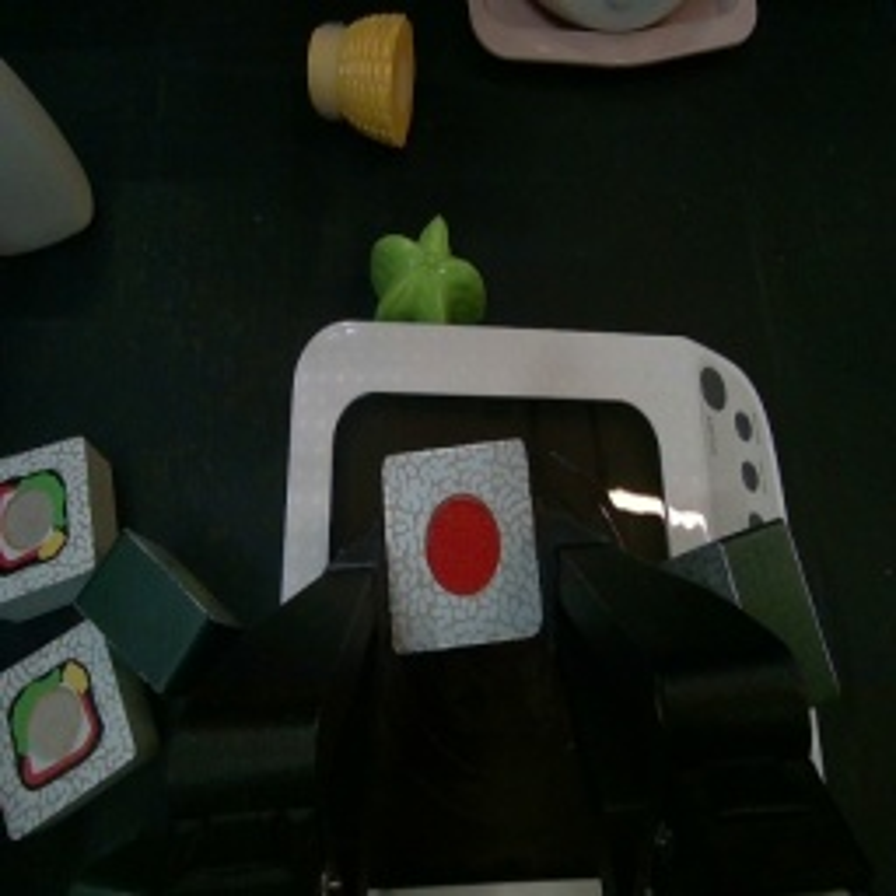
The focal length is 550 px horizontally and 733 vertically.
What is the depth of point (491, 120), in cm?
25.8
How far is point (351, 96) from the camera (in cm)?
22.8
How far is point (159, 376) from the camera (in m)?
0.218
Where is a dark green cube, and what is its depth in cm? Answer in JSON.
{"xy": [145, 607], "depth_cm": 16.4}
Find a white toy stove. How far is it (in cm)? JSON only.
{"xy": [355, 369], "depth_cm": 18.8}
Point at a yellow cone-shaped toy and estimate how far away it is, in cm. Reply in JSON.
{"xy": [365, 68], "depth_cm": 22.2}
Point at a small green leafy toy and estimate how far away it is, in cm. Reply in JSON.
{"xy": [428, 271], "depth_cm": 20.4}
